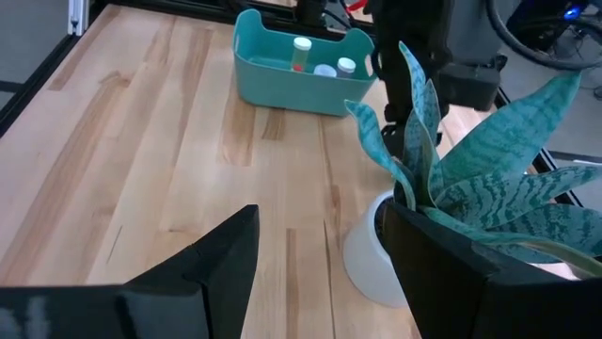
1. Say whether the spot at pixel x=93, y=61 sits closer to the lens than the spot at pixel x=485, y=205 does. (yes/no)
no
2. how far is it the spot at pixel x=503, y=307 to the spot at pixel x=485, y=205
0.183m
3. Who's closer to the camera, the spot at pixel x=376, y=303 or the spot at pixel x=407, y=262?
the spot at pixel x=407, y=262
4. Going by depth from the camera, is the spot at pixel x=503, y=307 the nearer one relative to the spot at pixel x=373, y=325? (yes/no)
yes
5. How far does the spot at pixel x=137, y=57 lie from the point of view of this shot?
0.463m
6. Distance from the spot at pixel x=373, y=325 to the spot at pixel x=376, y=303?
0.021m
